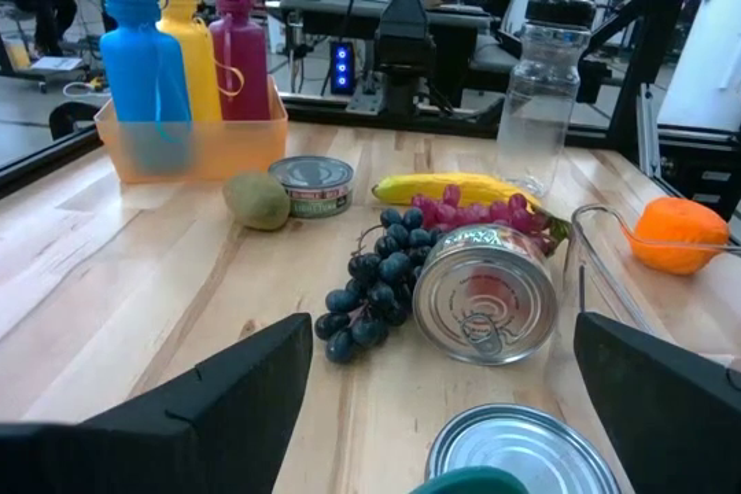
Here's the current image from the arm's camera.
Query: If only the right half of the picture were kept, would the banana be cropped out?
Result: No
Query: When the banana is dragged toward the photo's centre, which side of it leads, left or right?
Result: Left
